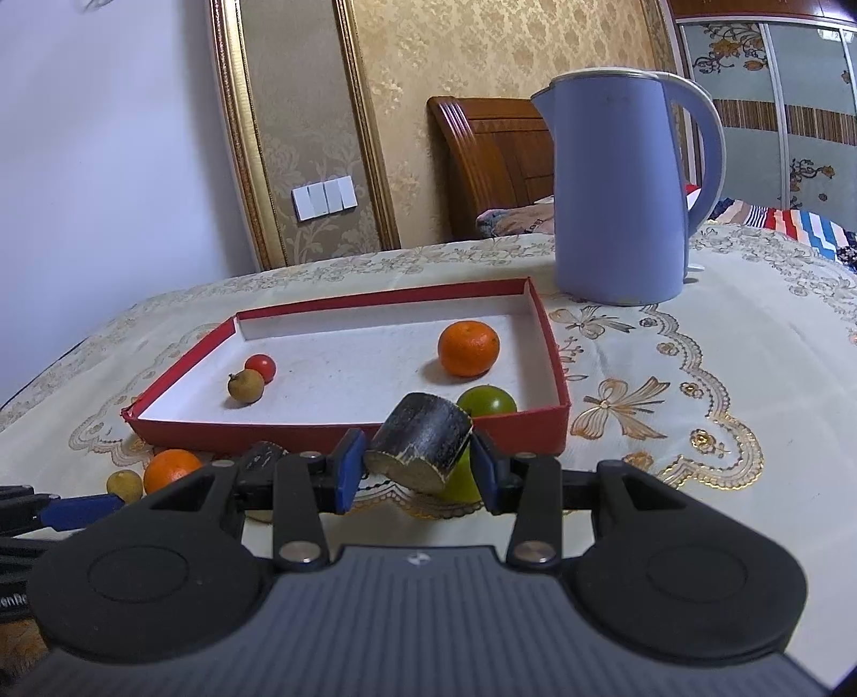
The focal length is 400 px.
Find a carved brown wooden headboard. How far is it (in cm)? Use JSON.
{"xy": [501, 146], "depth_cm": 124.7}
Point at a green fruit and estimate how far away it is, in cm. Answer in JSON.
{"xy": [483, 400], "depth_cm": 21.5}
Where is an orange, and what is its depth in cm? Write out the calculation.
Pixel: (468, 347)
Edges: (437, 349), (499, 349)
Apparent size = 499 − 437 = 62 px
Physical size ≈ 4.4 cm
Distance from the camera = focal length × physical size / apparent size = 400 × 4.4 / 62 = 28.4 cm
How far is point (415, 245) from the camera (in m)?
1.269
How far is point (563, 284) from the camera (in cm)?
40.5
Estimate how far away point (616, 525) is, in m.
0.061
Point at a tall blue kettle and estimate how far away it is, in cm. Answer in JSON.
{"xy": [623, 221], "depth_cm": 32.9}
